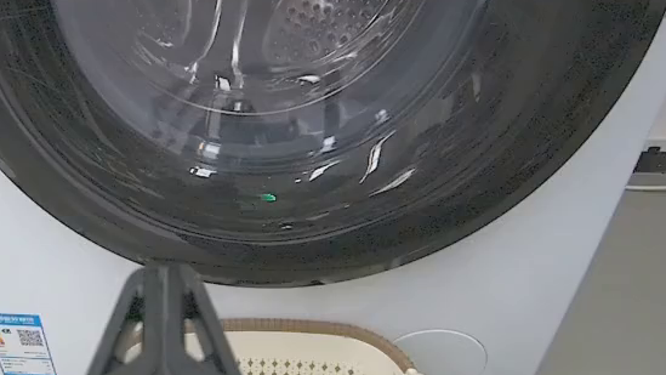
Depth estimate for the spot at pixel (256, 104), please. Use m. 0.509
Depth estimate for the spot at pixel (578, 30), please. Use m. 0.423
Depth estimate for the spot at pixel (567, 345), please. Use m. 0.823
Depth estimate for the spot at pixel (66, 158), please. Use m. 0.440
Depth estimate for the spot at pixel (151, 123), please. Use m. 0.488
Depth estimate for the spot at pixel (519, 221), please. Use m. 0.552
